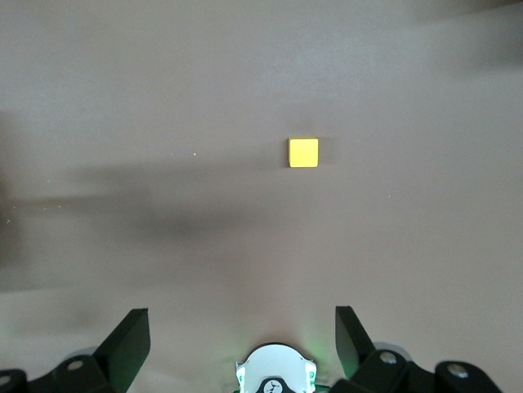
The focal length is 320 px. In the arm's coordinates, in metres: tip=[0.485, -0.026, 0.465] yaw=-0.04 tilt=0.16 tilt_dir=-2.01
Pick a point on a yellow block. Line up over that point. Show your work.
Yellow block: at (302, 147)
Going straight down, the gripper lands at: (270, 164)
Offset right in the picture ≈ 0.059 m
Offset up in the picture ≈ 0.037 m
Picture right, in the arm's axes = (cos(yaw), sin(yaw)) = (cos(-0.04), sin(-0.04)) = (0.999, -0.040)
Picture up, in the arm's axes = (-sin(yaw), cos(yaw)) = (0.040, 0.999)
Move = offset right · picture right + offset up · picture up = 0.059 · (0.999, -0.040) + 0.037 · (0.040, 0.999) = (0.060, 0.035) m
Goal = tip + move = (0.485, -0.026) + (0.060, 0.035) = (0.545, 0.009) m
Length of the move = √(0.060² + 0.035²) = 0.069 m
Already lined up (within 0.02 m)? 0.069 ≥ 0.02, so no
